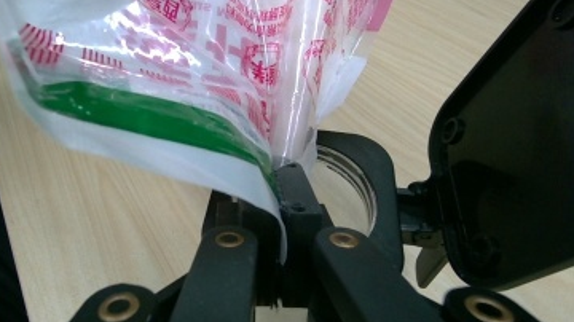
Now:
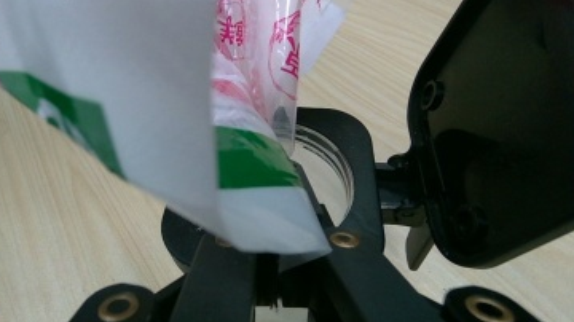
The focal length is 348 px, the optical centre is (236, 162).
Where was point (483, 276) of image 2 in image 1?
hidden
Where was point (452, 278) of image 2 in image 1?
hidden
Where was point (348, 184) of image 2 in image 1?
[370, 205]
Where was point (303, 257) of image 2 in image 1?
moved
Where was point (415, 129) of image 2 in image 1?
[435, 160]
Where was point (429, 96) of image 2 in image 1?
[450, 131]
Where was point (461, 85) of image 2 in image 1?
[481, 125]
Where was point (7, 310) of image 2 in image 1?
[37, 300]
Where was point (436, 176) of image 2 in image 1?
[453, 204]
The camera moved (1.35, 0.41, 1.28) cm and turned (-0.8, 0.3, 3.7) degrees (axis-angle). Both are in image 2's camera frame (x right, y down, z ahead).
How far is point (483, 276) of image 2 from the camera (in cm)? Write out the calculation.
Match in image 1: hidden, so can't triangulate
Depth by eye ≈ 18.0 cm
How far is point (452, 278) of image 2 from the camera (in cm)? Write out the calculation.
Match in image 1: hidden, so can't triangulate
Depth by eye ≈ 18.0 cm
